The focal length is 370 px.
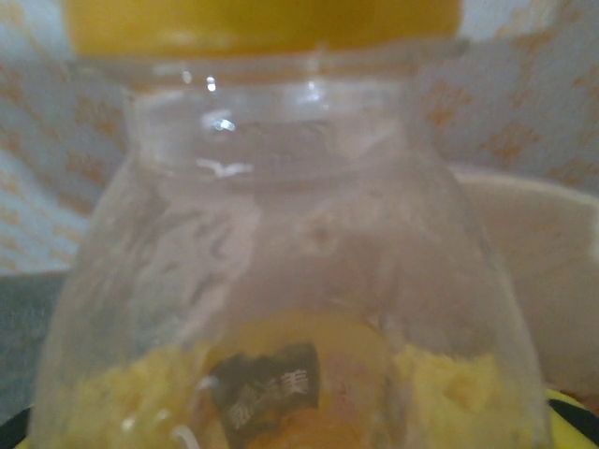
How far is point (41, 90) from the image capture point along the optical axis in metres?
0.375

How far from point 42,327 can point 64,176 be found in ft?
0.994

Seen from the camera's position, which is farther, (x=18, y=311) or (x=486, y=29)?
(x=18, y=311)

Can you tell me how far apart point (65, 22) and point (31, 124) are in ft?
0.506

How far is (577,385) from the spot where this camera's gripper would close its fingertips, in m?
0.257

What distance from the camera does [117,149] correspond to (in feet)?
1.426

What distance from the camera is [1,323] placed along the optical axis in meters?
0.647

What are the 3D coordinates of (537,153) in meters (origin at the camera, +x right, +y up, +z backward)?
(0.254, 0.073, -0.392)

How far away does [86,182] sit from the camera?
0.489 metres

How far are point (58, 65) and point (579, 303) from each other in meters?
0.464

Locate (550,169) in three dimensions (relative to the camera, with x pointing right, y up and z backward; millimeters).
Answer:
(279, 58, -409)

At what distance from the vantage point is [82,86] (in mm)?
368

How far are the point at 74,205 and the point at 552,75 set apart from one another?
23.81 inches

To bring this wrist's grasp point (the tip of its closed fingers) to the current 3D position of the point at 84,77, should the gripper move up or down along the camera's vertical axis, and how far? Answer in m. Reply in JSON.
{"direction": "up", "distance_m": 0.178}

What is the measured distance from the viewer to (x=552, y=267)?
0.200m

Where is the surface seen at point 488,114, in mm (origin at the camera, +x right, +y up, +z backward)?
(183, 106, -359)

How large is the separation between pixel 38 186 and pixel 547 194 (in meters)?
0.585

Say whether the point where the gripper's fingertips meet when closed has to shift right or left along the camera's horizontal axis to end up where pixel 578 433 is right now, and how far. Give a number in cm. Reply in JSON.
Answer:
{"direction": "right", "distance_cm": 4.2}

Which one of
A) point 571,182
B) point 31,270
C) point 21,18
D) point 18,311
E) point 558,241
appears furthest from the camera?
point 31,270

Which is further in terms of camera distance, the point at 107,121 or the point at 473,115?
the point at 107,121

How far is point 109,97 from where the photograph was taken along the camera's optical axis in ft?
1.233

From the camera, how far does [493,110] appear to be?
355 mm

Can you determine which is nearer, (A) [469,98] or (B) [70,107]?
(A) [469,98]

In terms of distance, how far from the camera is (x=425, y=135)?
38.4 centimetres

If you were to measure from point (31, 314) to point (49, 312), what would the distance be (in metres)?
0.038

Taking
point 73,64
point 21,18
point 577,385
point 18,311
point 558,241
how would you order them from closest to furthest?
point 558,241 < point 577,385 < point 21,18 < point 73,64 < point 18,311

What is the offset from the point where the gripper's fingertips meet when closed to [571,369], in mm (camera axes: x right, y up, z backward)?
(181, -65, -152)
